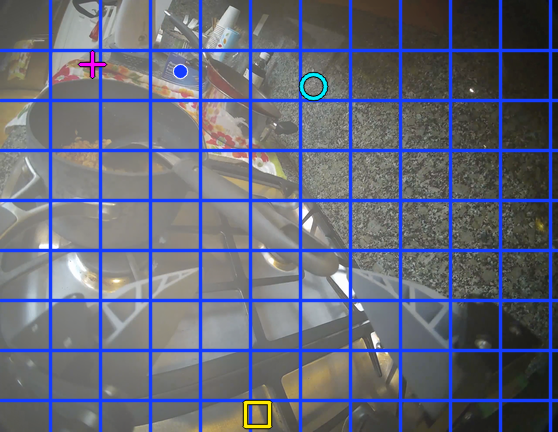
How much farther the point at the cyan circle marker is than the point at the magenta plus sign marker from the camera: 0.191 meters.
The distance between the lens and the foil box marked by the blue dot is 0.532 meters.
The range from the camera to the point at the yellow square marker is 0.153 meters.
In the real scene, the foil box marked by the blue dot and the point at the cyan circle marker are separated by 0.378 meters, point to point.
